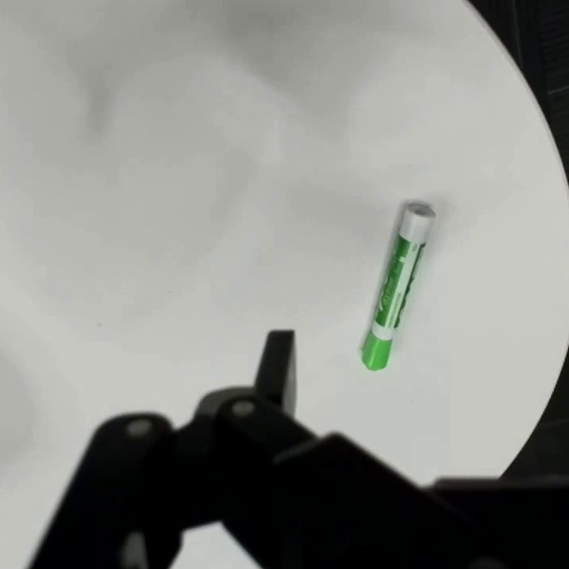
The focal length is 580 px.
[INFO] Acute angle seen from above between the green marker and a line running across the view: 78 deg
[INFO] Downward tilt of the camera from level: 60 deg
